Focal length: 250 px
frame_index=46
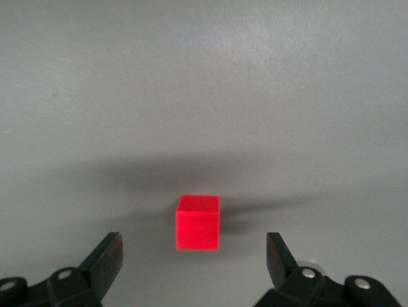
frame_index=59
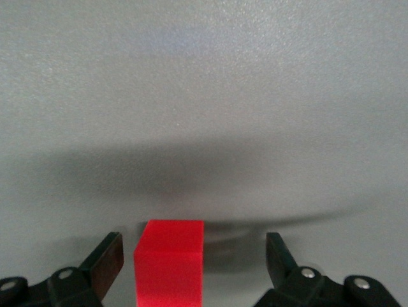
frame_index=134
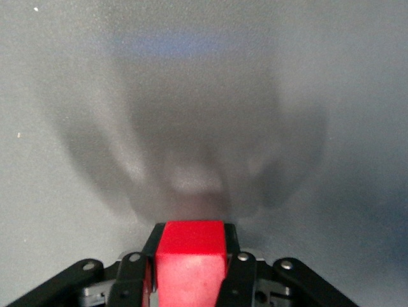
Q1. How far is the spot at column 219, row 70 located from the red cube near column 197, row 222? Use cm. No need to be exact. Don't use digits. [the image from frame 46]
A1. twelve centimetres

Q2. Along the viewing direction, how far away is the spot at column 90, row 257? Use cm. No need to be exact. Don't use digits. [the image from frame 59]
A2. twelve centimetres

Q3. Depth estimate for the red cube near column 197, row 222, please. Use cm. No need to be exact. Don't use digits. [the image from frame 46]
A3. nineteen centimetres

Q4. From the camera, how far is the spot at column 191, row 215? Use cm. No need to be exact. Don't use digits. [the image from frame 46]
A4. nineteen centimetres

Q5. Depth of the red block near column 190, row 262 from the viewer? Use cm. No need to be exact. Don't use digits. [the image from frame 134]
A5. twelve centimetres

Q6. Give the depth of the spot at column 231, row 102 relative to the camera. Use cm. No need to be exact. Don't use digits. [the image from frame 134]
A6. thirteen centimetres

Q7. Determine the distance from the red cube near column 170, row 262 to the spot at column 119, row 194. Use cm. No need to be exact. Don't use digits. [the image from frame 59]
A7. five centimetres

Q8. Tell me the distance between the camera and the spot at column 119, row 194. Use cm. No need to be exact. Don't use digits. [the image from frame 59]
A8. fifteen centimetres

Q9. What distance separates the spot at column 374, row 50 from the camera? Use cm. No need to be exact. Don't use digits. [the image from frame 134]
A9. twelve centimetres

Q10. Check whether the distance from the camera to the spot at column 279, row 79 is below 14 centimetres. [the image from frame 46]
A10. no

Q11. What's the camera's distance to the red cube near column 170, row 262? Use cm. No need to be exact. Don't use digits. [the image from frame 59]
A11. twelve centimetres

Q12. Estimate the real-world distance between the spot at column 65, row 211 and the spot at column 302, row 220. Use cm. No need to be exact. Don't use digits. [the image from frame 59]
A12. fifteen centimetres

